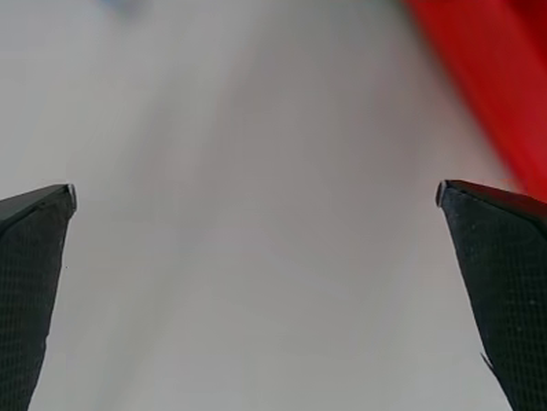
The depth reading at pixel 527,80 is 6.9 in.
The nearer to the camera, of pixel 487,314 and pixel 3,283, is pixel 3,283.
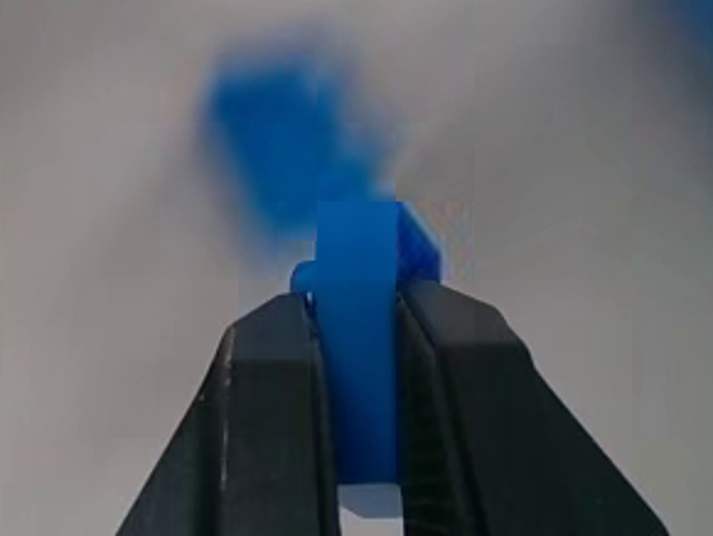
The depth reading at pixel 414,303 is 3.6 in.
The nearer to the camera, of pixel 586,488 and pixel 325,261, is pixel 586,488.
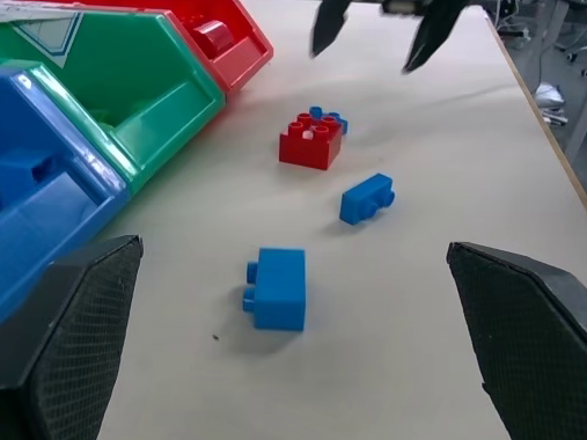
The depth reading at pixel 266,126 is 12.9 in.
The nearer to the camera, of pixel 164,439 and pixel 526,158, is pixel 164,439.
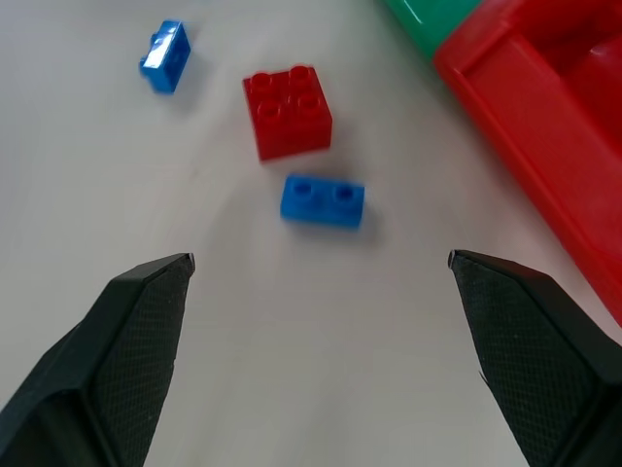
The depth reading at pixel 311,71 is 6.6 in.
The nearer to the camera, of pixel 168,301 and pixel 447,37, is pixel 168,301.
